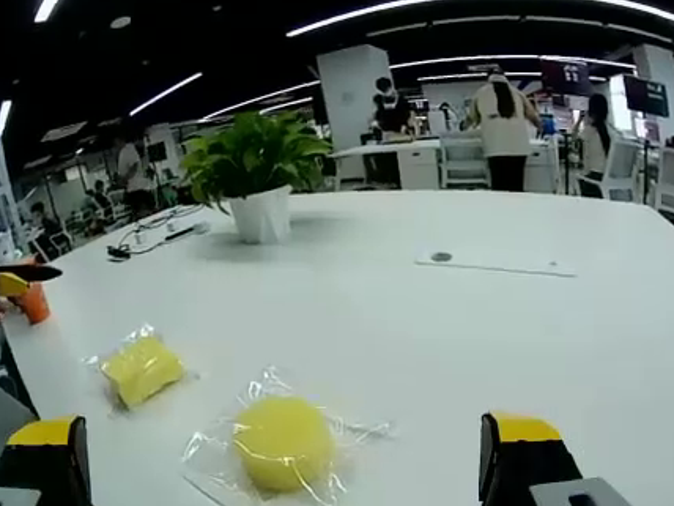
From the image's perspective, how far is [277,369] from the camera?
0.357m

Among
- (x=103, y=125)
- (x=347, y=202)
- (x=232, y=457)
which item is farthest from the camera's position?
(x=103, y=125)

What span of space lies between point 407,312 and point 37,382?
1.934 ft

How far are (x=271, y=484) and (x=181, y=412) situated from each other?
15.0 centimetres

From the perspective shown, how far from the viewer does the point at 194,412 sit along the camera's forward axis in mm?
297

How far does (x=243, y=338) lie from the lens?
0.428 meters

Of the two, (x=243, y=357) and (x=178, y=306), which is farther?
(x=178, y=306)

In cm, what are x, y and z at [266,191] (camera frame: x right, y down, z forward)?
(-16.2, -14.6, 76.1)

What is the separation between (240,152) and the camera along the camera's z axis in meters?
0.710

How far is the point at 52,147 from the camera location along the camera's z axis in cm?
408.8

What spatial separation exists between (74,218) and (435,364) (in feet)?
20.969

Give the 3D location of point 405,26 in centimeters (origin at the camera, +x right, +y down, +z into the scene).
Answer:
(120.6, -351.1, 422.6)

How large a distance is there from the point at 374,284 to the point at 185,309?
1.072ft

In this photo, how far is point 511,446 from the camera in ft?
0.257

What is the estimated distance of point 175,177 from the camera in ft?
16.769

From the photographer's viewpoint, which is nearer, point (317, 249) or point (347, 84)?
point (317, 249)

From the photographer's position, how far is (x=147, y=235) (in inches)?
46.45

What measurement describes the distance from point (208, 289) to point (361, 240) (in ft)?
1.112

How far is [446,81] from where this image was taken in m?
5.534

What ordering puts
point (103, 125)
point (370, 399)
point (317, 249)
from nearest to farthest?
1. point (370, 399)
2. point (317, 249)
3. point (103, 125)

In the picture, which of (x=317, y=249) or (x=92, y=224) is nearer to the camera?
(x=317, y=249)

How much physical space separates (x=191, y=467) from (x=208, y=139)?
69.1 cm

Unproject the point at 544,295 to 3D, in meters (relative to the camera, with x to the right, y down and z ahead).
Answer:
(0.303, 0.055, 0.411)
